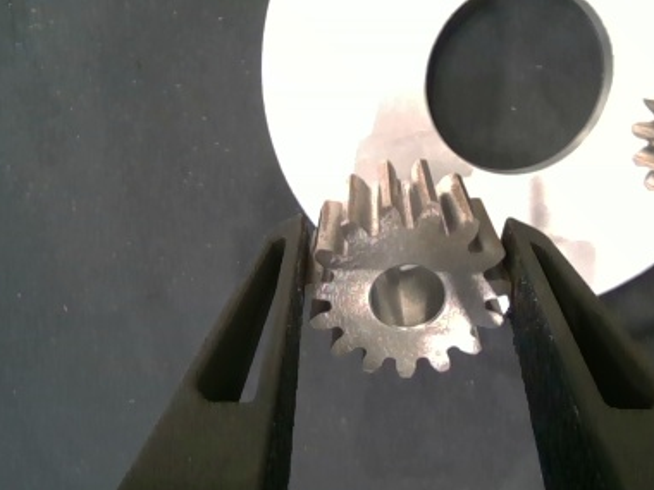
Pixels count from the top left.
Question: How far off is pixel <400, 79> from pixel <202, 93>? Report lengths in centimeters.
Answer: 5.6cm

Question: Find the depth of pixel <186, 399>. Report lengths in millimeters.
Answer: 77mm

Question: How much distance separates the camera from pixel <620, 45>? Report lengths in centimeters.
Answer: 14.3cm

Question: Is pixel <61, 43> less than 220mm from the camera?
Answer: Yes

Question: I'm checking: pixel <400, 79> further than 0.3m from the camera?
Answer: No

